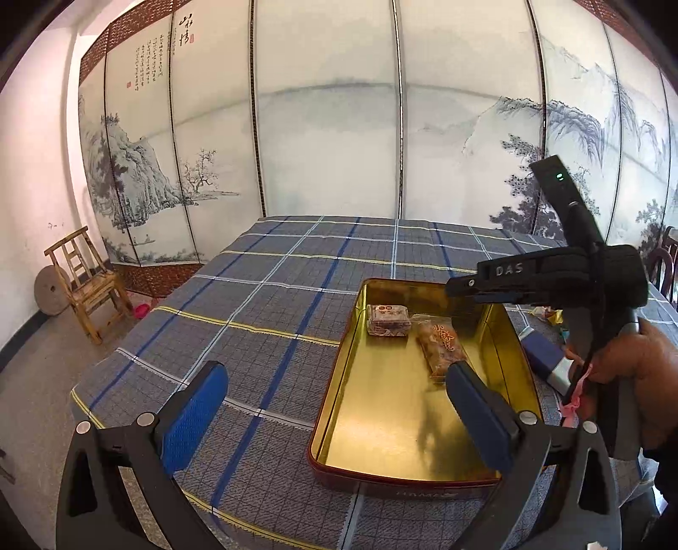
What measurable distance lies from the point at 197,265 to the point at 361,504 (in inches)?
52.30

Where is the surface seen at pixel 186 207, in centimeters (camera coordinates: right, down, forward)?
(-72.5, -38.4, 105.9)

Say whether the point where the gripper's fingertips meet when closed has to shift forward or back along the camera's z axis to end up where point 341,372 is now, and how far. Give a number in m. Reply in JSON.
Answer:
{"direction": "forward", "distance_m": 0.111}

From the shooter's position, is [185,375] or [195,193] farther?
[195,193]

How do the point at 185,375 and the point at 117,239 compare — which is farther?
the point at 117,239

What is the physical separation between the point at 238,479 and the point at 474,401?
18.9cm

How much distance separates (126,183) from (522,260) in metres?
1.660

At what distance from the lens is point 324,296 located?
0.383 meters

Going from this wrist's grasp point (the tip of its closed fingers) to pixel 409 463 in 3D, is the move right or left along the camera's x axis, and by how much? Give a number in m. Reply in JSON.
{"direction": "right", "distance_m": 0.059}

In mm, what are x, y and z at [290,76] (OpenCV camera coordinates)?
(-156, -706, 649)

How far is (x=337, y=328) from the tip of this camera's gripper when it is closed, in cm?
19.2

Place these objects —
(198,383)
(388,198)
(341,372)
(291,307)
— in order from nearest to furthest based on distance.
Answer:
(198,383) → (341,372) → (291,307) → (388,198)

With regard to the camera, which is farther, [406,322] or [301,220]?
[301,220]

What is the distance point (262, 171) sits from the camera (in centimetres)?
85.6

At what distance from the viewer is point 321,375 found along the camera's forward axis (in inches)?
10.21

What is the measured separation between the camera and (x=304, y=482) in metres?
0.160

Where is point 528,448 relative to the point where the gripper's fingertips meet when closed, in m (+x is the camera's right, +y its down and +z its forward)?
(0.055, 0.012, -0.082)

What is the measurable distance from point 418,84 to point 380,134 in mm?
221

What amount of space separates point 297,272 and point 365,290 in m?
0.165

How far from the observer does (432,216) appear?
2.662ft

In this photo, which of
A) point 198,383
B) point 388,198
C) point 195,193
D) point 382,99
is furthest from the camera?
point 195,193

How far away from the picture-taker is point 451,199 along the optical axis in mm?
764

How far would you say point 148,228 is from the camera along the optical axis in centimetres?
115.2

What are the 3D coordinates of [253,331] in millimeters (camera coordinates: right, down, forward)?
(-107, 56, 319)

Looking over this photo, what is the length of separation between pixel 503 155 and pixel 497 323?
2.255ft

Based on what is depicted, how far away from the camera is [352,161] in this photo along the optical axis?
0.775 metres

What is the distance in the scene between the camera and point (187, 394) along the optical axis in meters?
0.076
